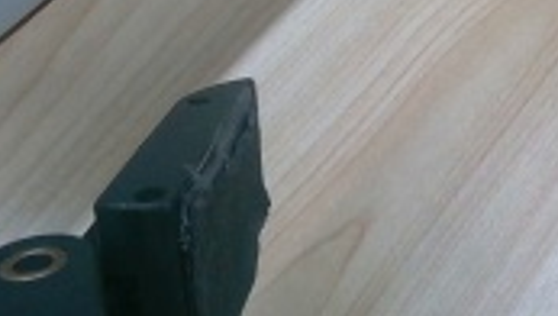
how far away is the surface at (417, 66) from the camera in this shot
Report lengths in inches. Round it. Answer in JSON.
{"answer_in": 7}
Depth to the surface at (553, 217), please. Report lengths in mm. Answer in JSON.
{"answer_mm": 173}
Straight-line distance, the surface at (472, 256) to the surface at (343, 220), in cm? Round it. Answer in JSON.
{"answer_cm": 3}
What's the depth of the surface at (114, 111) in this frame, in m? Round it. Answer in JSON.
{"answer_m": 0.18}
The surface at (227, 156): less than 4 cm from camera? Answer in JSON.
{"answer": false}
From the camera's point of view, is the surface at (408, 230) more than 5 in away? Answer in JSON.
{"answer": true}
